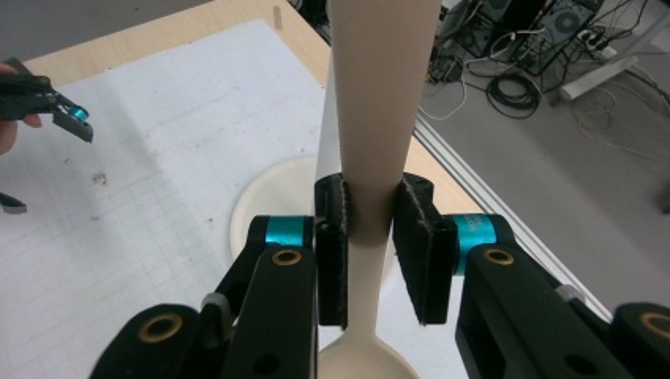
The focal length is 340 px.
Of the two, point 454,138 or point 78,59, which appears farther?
point 454,138

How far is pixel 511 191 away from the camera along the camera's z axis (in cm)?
130.4

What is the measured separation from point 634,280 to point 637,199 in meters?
0.348

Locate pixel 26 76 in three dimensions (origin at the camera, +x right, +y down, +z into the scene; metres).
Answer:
(-0.312, -0.114, 0.345)

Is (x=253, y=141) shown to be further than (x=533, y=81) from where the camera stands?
No

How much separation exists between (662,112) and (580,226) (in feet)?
2.757

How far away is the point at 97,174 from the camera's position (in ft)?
1.441

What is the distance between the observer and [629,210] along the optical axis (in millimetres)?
1317

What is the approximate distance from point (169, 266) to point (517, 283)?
1.344 ft

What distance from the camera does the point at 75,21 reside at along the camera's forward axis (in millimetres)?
1477

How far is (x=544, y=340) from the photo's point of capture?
0.160 feet

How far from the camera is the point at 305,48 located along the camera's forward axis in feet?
1.954

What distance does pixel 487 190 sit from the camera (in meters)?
1.283

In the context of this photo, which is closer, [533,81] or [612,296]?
[612,296]

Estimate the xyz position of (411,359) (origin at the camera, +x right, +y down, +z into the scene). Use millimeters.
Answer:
(85, 189, 379)

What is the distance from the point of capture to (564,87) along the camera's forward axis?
1.474 m

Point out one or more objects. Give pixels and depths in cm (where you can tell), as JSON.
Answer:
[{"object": "bowl", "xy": [367, 359]}, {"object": "handle", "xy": [380, 101], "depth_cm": 7.3}]

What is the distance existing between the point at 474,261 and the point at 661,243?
5.551 feet
